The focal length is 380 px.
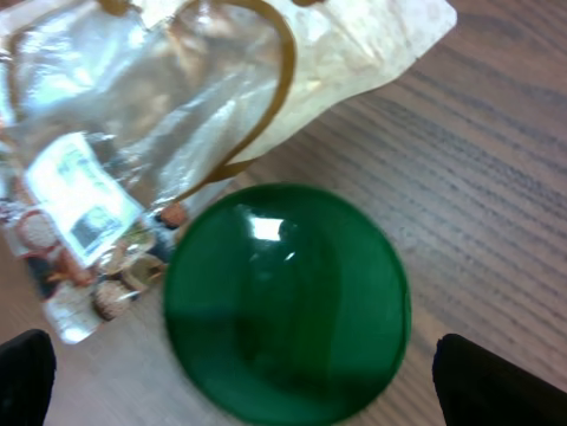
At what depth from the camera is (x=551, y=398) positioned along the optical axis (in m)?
0.068

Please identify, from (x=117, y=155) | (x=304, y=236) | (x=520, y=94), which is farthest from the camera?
(x=520, y=94)

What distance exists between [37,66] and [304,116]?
0.426 feet

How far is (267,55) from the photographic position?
0.543 ft

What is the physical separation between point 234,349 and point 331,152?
111mm

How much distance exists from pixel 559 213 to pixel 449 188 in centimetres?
4.7

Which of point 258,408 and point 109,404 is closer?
point 258,408

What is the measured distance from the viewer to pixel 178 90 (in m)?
0.167

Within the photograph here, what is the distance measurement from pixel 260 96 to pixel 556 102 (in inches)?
5.15

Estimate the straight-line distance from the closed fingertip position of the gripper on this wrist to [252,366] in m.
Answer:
0.010

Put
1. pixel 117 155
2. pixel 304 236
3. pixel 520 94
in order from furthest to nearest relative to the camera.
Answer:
pixel 520 94, pixel 117 155, pixel 304 236

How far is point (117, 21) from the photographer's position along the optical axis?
0.175m

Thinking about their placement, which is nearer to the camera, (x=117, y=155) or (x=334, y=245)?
(x=334, y=245)

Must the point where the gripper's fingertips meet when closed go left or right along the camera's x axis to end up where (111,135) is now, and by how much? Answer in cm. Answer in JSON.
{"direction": "left", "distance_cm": 6.6}

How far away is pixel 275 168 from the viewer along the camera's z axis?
7.36 inches

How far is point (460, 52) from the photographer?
180 mm

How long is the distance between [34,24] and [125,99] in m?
0.058

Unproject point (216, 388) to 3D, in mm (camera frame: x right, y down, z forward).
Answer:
(-18, 48, 103)

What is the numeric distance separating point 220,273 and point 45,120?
4.95 inches

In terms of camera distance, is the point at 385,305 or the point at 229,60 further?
the point at 229,60

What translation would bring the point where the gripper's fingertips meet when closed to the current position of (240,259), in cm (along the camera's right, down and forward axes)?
(-0.3, -2.2, 0.7)

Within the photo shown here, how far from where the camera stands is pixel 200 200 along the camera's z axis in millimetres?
183

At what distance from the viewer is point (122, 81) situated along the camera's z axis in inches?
6.74

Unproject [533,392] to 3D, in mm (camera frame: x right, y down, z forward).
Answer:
(43, 31, 70)

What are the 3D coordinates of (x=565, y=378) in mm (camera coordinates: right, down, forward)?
(123, 72, 178)

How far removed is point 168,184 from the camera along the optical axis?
0.165m

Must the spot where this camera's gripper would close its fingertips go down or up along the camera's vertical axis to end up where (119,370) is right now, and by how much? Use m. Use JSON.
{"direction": "down", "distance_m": 0.048}
